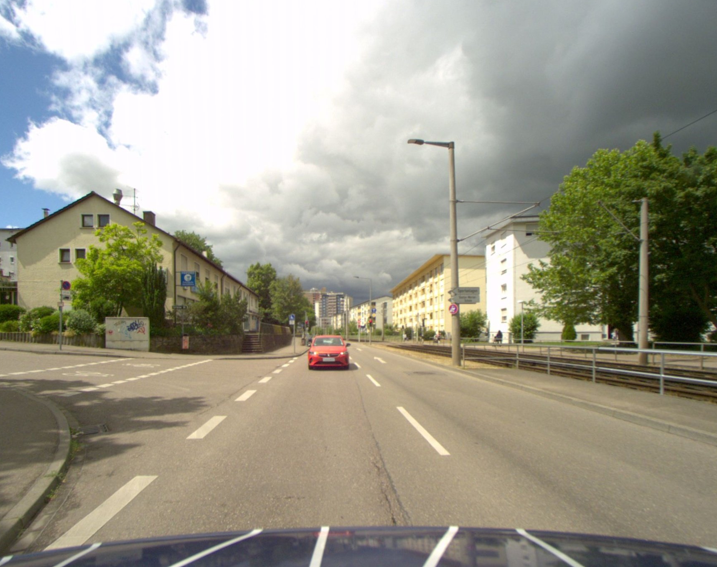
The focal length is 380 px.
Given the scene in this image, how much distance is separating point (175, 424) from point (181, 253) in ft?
72.0

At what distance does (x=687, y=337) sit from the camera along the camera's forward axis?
24.4 m

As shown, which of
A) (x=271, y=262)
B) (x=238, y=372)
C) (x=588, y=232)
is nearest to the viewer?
(x=238, y=372)

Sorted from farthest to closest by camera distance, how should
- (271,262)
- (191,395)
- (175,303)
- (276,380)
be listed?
(271,262)
(175,303)
(276,380)
(191,395)

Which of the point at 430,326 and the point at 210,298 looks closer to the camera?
the point at 210,298

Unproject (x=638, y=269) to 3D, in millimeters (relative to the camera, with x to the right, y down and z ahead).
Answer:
(14125, -532, 21035)

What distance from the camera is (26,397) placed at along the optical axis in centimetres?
777

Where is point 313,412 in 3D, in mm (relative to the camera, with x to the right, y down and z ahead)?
(-950, 2662, 7496)

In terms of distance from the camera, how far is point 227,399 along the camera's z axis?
9.04 m

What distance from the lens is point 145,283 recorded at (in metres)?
19.9

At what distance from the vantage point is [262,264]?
7148 cm

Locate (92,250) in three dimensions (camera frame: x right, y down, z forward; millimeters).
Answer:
(-18001, -2194, 24669)

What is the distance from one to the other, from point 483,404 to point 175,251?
22.7m

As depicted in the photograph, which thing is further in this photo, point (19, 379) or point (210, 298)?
point (210, 298)

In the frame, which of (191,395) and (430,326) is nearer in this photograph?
(191,395)

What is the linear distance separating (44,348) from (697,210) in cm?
3164

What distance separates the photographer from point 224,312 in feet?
78.4

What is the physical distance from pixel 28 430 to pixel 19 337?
1679cm

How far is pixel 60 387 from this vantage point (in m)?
9.02

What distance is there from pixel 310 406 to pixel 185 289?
70.8ft

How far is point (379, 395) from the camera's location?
9.56 metres

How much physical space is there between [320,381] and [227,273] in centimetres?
2855

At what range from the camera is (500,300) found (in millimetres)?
44246
